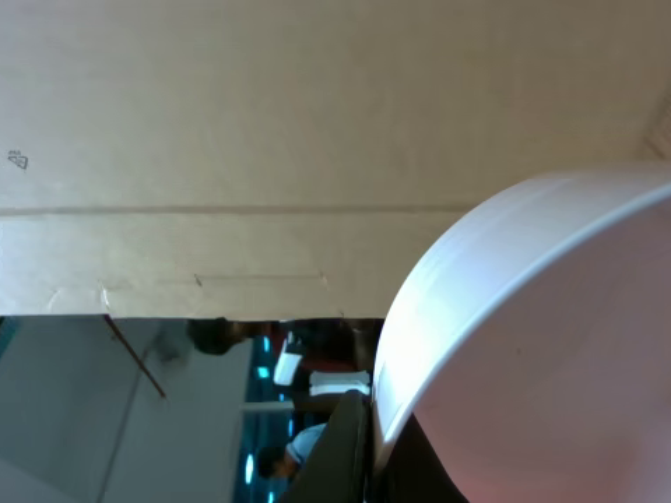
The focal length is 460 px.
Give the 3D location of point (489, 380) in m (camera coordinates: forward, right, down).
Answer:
(0.116, 0.041, 0.034)

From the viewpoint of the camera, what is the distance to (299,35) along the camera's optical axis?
26.7cm

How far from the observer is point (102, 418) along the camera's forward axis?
3408mm

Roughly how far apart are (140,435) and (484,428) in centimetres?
399.1

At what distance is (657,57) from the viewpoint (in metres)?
0.265

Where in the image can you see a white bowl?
(625, 322)

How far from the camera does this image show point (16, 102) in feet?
0.995

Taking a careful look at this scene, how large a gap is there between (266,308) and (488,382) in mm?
353

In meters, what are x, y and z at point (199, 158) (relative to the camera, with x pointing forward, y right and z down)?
(0.329, -0.095, -0.065)

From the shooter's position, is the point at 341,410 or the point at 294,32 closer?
the point at 341,410

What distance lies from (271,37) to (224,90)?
0.047 meters

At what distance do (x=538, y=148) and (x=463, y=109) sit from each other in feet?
0.219

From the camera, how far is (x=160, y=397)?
12.116ft

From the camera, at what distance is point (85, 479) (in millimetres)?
3193

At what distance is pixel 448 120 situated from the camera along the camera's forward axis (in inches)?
11.90

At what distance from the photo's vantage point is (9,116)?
31.1 centimetres

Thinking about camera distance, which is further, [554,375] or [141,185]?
[141,185]

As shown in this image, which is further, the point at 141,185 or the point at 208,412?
the point at 208,412
